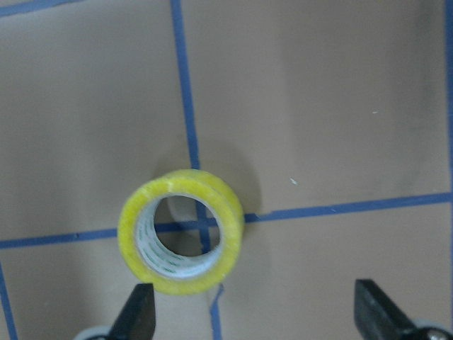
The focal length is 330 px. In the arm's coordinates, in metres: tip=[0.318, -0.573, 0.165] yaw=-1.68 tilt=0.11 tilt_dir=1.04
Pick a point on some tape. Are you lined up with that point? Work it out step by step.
Tape: pixel (175, 274)
Where the gripper would land: (257, 215)
Gap right in the picture: about -0.077 m
Gap up in the picture: about -0.049 m
Picture right, in the arm's axes = (cos(yaw), sin(yaw)) = (cos(-1.68), sin(-1.68)) = (-0.109, -0.994)
Picture up, in the arm's axes = (-sin(yaw), cos(yaw)) = (0.994, -0.109)
Move = gap right * picture right + gap up * picture up = -0.077 * (-0.109, -0.994) + (-0.049) * (0.994, -0.109) = (-0.040, 0.082) m
New position = tip + move = (0.318, -0.573) + (-0.040, 0.082) = (0.278, -0.491) m
Length of the move = sqrt((-0.040)^2 + 0.082^2) = 0.091 m
Lined up (within 0.02 m)? 0.091 >= 0.02, so no
